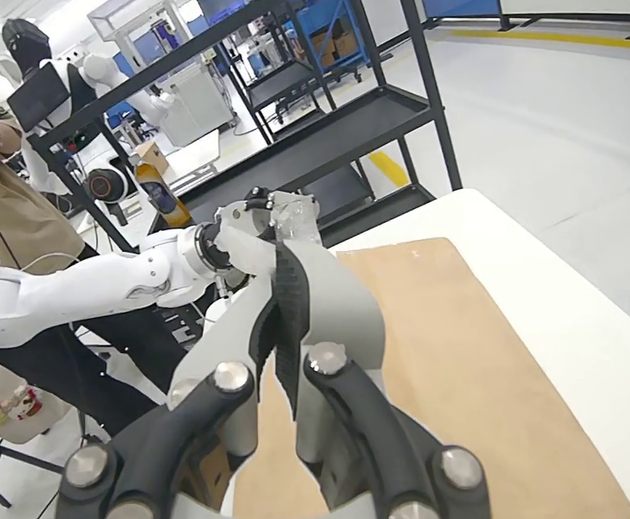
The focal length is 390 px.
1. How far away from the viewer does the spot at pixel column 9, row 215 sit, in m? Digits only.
0.771
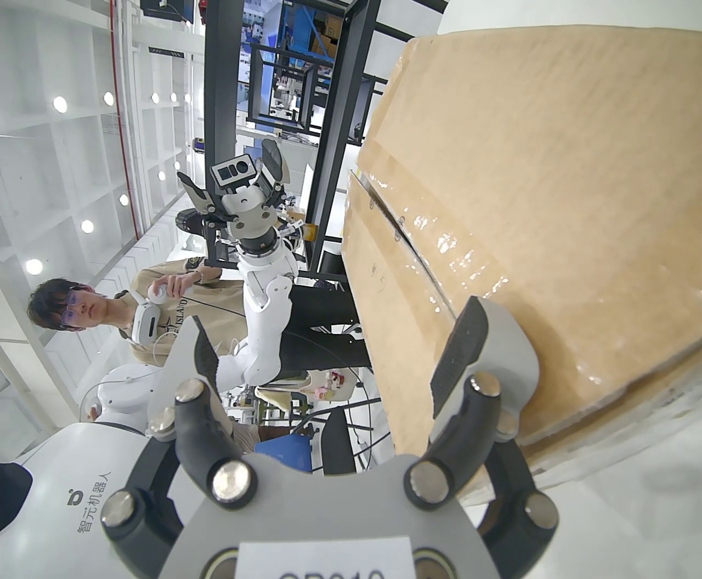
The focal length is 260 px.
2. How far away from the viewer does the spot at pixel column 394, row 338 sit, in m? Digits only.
0.198
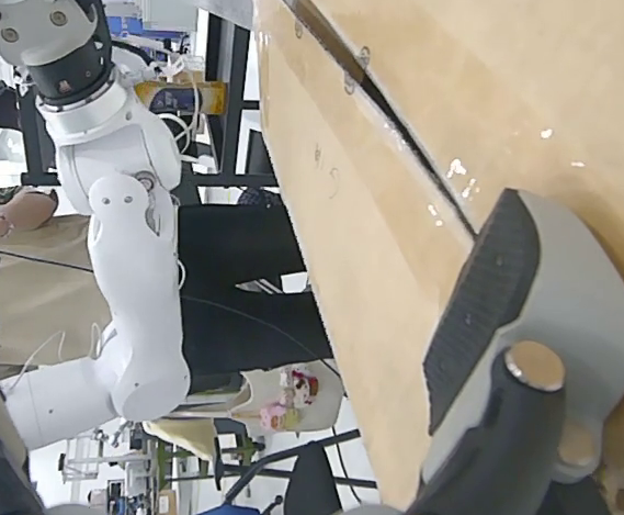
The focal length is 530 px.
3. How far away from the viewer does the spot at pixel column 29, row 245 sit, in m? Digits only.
0.951
